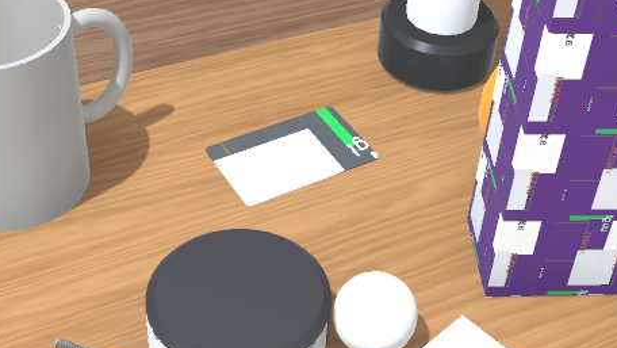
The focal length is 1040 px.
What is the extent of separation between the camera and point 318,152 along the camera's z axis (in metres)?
0.600

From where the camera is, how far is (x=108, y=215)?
0.556 m

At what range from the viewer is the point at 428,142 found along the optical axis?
61.2 centimetres

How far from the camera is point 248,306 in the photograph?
0.470 meters

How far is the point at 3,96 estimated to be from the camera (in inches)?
19.19

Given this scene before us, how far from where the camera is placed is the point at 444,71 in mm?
633

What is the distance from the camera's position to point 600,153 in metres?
0.462

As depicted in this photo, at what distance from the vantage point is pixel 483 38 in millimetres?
633

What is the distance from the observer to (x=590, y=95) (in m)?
0.438
